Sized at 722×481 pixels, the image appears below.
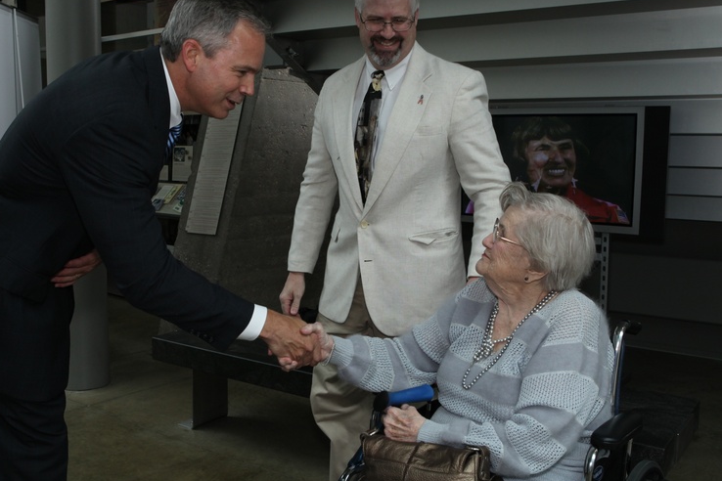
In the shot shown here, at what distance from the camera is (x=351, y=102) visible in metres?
2.51

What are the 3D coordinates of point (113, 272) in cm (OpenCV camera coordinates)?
(-57, 7, 183)

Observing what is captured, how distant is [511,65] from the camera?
424cm

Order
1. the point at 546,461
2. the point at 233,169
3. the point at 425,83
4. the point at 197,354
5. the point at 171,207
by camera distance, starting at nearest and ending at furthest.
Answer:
the point at 546,461 → the point at 425,83 → the point at 197,354 → the point at 233,169 → the point at 171,207

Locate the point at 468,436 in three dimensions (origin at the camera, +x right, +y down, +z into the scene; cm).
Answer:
(23, 42, 176)

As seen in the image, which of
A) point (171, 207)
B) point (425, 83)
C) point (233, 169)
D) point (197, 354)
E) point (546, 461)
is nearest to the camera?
point (546, 461)

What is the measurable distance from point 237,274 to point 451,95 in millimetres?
2435

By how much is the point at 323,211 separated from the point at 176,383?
2225 mm

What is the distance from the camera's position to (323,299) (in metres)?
2.63

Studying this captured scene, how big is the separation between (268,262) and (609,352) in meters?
3.03

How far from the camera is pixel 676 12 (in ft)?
11.9

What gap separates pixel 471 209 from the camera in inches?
190

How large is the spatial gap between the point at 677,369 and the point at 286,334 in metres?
3.65

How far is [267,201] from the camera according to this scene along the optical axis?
466 cm

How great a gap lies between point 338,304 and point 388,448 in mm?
800

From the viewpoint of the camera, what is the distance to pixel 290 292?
100 inches

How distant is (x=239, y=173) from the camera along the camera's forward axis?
176 inches

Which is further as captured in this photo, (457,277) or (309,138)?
(309,138)

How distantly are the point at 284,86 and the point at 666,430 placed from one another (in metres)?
2.99

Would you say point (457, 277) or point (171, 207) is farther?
point (171, 207)

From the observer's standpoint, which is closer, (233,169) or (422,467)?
(422,467)

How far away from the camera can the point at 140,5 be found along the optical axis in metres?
7.04

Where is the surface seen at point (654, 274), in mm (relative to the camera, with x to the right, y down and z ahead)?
(1834, 213, 5159)
